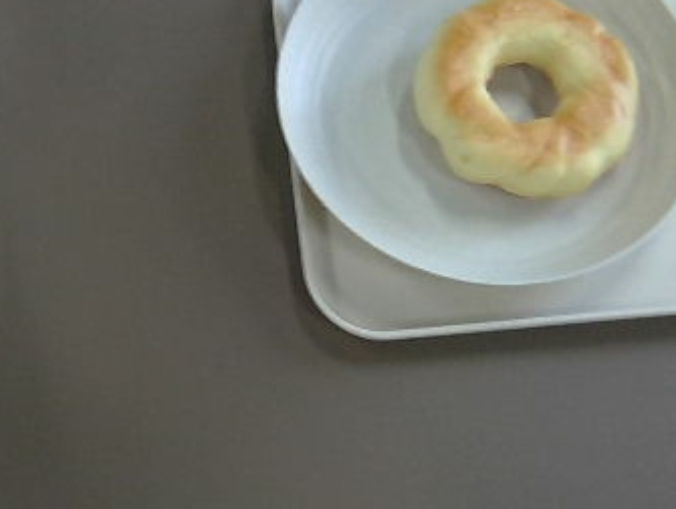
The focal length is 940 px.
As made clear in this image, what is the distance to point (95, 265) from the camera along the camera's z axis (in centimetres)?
44.1

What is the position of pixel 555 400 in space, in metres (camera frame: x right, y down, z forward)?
(0.097, 0.066, 0.429)

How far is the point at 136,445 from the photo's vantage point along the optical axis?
1.345ft

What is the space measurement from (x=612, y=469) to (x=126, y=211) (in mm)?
253

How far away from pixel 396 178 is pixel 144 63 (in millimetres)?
144

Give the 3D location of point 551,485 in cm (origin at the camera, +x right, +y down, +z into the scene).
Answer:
(9.3, 10.1, 41.4)

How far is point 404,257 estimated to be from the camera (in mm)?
426

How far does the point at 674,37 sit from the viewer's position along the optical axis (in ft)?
1.57

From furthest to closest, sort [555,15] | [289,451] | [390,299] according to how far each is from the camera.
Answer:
[555,15] > [390,299] > [289,451]

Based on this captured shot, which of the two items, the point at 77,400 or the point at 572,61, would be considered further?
the point at 572,61

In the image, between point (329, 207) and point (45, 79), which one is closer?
point (329, 207)

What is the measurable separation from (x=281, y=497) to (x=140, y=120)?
20.1 cm

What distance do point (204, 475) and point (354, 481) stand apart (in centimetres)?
6.6

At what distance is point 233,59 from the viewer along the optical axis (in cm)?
48.8

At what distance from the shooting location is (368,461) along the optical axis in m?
0.41

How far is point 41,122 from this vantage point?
1.538 feet

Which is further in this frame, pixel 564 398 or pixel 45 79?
pixel 45 79

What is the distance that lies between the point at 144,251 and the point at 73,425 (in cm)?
8.9

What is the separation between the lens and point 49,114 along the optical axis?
0.47 meters

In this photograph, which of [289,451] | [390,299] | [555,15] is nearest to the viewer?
[289,451]

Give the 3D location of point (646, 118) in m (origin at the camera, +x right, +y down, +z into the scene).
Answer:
(0.149, -0.065, 0.479)

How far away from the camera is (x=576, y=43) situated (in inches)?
18.29

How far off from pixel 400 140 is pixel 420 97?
2.5cm
